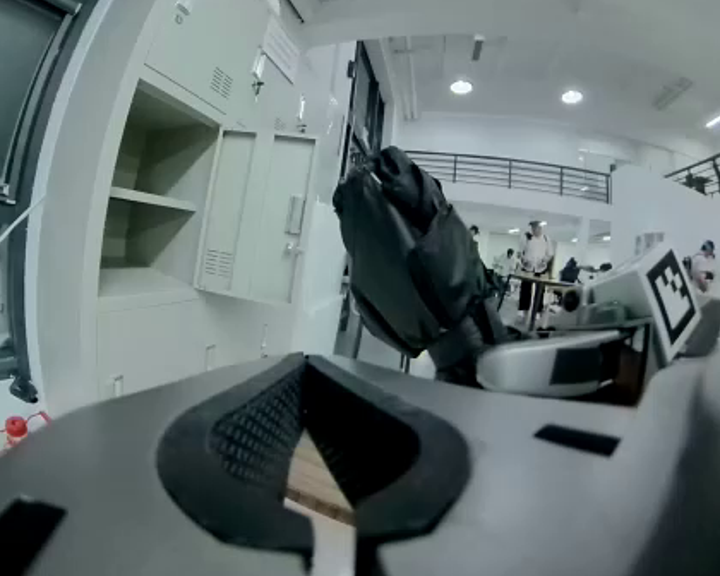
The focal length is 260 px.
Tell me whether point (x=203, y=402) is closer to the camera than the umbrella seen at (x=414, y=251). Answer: yes
